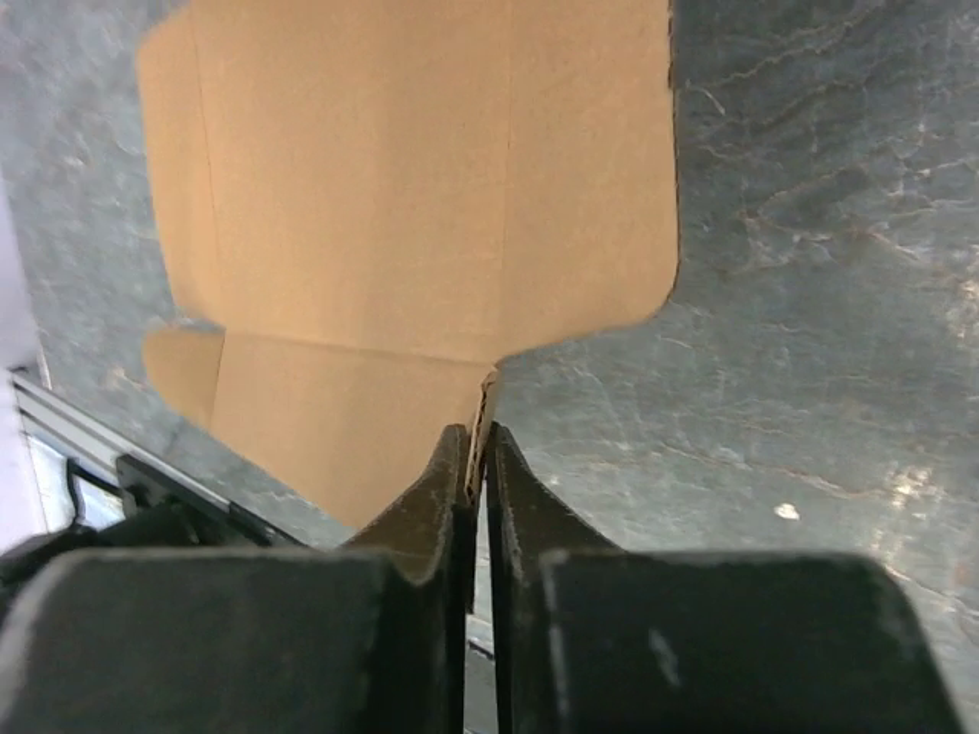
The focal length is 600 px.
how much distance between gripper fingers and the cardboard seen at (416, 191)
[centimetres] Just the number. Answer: 15.7
